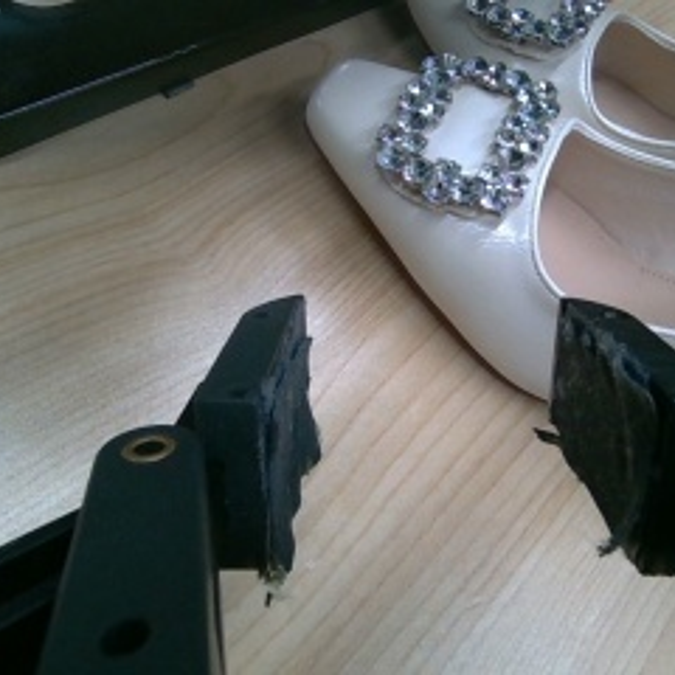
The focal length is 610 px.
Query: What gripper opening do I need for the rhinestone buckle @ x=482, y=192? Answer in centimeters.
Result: 4.0 cm
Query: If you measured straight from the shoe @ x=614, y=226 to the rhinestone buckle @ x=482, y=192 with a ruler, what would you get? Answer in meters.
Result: 0.073 m
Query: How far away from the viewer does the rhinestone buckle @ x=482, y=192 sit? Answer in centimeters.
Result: 15.9 cm
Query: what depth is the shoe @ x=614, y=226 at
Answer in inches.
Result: 8.2 in
